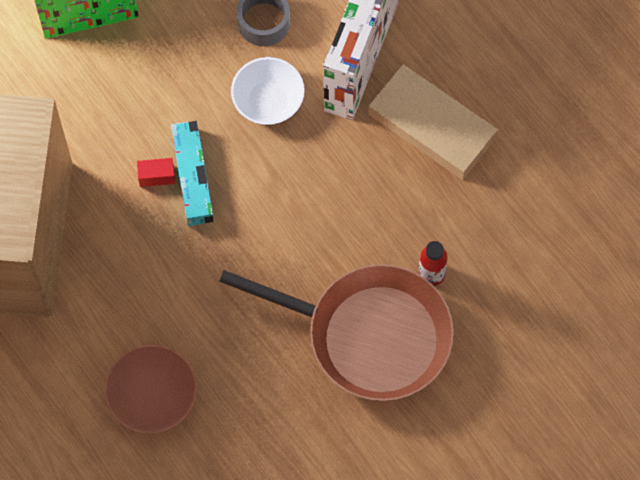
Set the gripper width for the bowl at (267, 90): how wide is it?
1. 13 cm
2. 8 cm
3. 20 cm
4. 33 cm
1
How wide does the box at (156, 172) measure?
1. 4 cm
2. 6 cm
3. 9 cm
2
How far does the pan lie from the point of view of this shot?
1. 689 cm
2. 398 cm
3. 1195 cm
2
